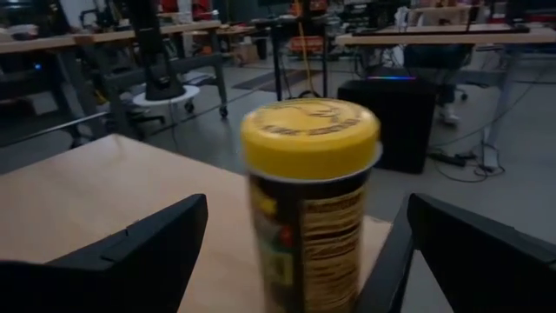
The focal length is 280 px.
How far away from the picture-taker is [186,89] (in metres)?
1.833

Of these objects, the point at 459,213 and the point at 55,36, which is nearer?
the point at 459,213

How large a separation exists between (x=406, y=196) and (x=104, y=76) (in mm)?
2392

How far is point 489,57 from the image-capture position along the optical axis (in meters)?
1.985

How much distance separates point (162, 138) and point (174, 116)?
59.3cm

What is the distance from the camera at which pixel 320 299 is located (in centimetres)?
11.4

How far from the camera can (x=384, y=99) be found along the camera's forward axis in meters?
1.789

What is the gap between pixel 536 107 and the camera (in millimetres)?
2782

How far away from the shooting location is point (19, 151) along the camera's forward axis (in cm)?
262.6

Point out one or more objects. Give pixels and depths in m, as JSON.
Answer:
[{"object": "jar", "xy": [309, 200], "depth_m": 0.092}]

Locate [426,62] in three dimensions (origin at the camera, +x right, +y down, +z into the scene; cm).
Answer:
(118.6, -76.7, 226.9)

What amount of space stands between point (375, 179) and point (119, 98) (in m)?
2.116

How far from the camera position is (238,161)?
2.278 m

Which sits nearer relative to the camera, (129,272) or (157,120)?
(129,272)

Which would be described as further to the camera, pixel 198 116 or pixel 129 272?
pixel 198 116

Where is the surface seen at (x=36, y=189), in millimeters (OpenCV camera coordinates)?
(-249, 33, 286)

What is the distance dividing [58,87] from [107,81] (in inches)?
22.46

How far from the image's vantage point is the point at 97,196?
268mm
